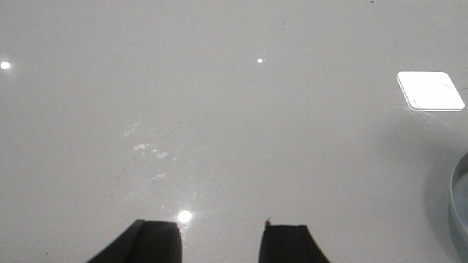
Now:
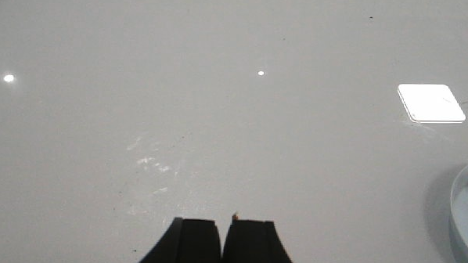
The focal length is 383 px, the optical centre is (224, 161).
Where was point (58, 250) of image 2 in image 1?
[55, 236]
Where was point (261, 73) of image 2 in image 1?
[259, 60]
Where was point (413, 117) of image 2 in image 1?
[413, 104]
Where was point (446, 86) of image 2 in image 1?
[446, 74]
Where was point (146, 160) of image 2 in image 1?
[144, 146]
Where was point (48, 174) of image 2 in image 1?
[45, 160]
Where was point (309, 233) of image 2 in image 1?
[308, 219]
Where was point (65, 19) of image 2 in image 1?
[60, 5]
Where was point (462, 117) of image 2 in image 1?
[461, 105]
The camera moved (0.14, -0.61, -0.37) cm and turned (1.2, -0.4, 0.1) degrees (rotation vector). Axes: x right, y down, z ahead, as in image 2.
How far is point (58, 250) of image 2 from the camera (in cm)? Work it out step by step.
In image 1: (55, 236)
Lens distortion: small
With the camera's turn undone = (55, 236) rotated by (-1.2, 0.4, -0.1) degrees = (58, 244)
Parallax in y = 244 − 250 = -6 px, too small to triangulate
Depth by eye ≈ 35.0 cm
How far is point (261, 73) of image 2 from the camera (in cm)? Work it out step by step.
In image 1: (259, 60)
Lens distortion: small
With the camera's turn undone = (259, 60) rotated by (-1.2, 0.4, -0.1) degrees = (261, 68)
Parallax in y = 68 − 73 = -5 px, too small to triangulate
Depth by eye ≈ 53.0 cm
